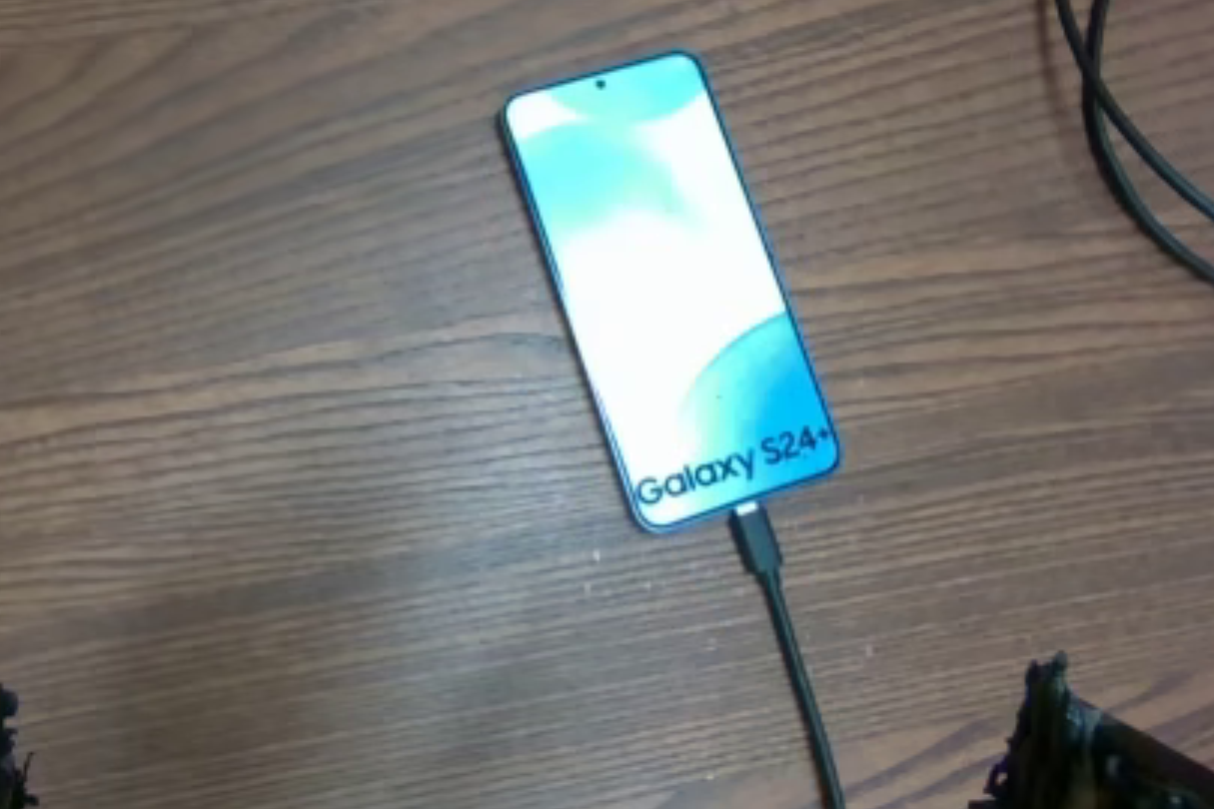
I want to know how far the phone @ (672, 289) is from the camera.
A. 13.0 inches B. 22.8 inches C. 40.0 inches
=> A
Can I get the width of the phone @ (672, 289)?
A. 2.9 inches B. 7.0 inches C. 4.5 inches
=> A
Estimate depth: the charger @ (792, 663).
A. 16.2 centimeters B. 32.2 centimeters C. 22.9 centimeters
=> B
